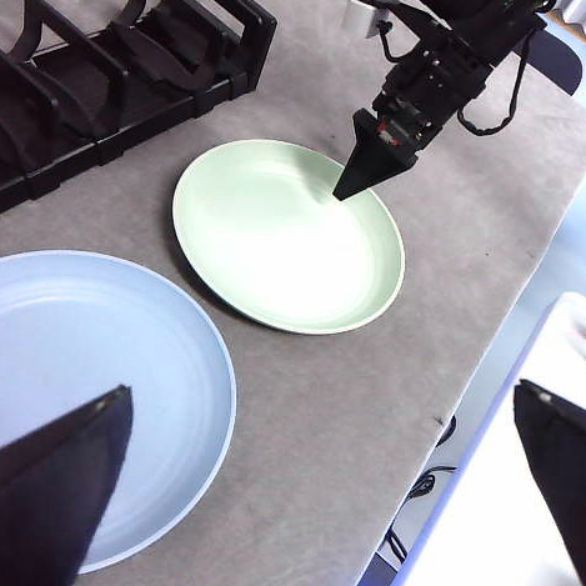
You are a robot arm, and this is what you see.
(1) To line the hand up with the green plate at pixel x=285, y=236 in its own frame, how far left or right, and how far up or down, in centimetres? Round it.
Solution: left 3 centimetres; down 6 centimetres
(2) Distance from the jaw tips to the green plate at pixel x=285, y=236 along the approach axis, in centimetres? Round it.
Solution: 36 centimetres
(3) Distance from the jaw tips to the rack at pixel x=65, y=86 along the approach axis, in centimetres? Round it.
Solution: 39 centimetres
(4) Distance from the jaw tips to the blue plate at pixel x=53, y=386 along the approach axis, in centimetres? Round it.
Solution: 19 centimetres
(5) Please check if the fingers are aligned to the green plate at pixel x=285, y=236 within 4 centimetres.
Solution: no
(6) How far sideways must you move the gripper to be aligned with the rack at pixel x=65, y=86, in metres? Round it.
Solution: left 0.22 metres
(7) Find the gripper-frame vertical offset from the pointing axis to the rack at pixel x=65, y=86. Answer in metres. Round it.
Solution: up 0.06 metres
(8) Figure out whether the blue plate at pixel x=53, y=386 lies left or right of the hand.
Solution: left
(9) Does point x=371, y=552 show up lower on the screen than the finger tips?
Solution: yes
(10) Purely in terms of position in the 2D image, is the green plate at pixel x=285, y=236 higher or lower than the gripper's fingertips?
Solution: higher
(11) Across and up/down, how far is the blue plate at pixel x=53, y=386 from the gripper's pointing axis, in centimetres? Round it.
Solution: left 17 centimetres; down 11 centimetres
